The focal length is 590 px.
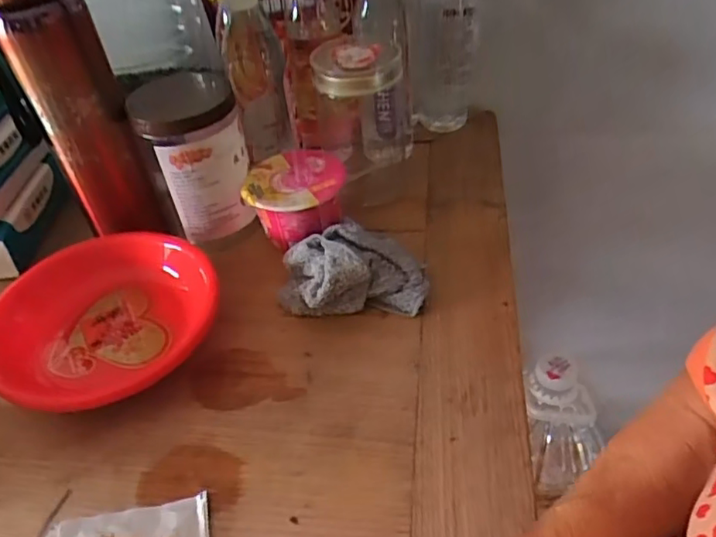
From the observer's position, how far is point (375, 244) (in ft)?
1.766

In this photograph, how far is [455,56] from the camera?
28.03 inches

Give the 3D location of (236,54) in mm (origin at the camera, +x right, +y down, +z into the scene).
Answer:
(-115, -203, 561)

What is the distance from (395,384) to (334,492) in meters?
0.101

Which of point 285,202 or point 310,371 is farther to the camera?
point 285,202

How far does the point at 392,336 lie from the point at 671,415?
0.221 metres

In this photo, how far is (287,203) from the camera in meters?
0.543

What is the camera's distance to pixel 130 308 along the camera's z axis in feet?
1.740

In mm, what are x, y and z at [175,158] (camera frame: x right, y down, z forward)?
(-164, -99, 529)

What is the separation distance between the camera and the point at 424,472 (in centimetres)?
41.5

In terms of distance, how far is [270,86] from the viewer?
0.607 metres

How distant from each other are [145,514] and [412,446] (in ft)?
0.627

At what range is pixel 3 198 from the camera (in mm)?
669

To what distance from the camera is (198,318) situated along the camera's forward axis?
46.9cm

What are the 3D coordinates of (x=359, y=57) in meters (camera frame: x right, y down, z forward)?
(0.001, -0.193, 0.542)

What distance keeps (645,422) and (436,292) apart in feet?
0.685

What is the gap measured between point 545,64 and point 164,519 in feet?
2.489

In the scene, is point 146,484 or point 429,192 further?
point 429,192

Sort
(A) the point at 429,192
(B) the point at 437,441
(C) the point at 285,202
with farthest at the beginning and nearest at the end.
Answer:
(A) the point at 429,192 > (C) the point at 285,202 > (B) the point at 437,441

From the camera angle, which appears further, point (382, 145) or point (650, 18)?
point (650, 18)

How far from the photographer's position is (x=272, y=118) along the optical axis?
2.156 ft

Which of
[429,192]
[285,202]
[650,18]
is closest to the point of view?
[285,202]

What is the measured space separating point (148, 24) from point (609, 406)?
3.163 ft
